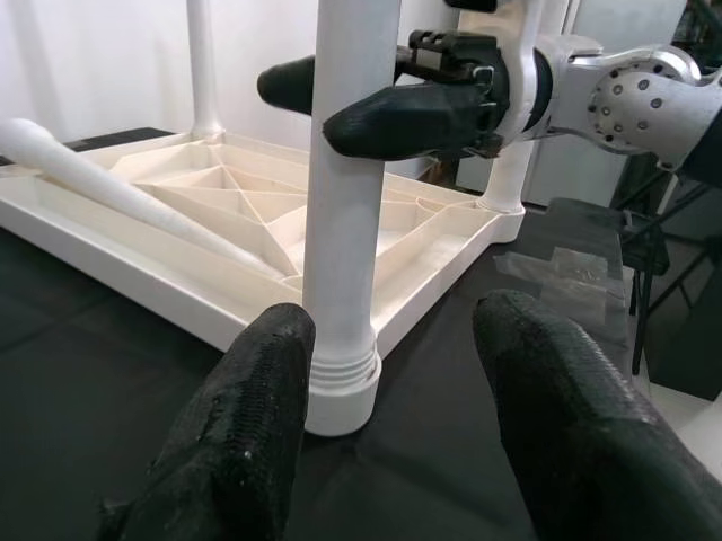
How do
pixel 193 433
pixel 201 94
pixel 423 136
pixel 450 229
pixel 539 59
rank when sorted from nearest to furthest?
pixel 193 433, pixel 423 136, pixel 539 59, pixel 450 229, pixel 201 94

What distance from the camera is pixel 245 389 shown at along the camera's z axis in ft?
0.218

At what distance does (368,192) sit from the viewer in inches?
8.50

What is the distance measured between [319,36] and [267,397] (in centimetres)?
17.2

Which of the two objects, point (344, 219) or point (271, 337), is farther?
point (344, 219)

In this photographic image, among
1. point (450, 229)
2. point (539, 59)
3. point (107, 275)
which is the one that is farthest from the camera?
point (450, 229)

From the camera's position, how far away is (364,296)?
0.249 meters

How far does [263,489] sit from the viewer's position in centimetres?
6.0

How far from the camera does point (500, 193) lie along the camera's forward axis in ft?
1.706

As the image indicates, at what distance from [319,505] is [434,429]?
0.087 meters

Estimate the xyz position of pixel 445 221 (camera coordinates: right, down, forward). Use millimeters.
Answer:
(92, -52, 523)

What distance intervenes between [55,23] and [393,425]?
771 millimetres

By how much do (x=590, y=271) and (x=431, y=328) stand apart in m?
0.223

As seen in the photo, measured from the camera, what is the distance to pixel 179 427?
2.53 inches

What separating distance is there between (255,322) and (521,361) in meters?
0.049

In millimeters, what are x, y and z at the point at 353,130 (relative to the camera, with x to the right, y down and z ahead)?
(-4, -56, 189)

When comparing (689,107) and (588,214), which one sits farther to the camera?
(588,214)

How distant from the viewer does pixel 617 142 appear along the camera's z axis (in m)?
0.273

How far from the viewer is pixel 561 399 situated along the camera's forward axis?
2.54 inches

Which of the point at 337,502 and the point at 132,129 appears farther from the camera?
the point at 132,129

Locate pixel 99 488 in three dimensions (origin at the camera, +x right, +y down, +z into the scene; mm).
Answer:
(-134, 113, 235)

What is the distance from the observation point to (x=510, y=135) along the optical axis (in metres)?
0.247

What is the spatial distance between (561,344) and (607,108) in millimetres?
248
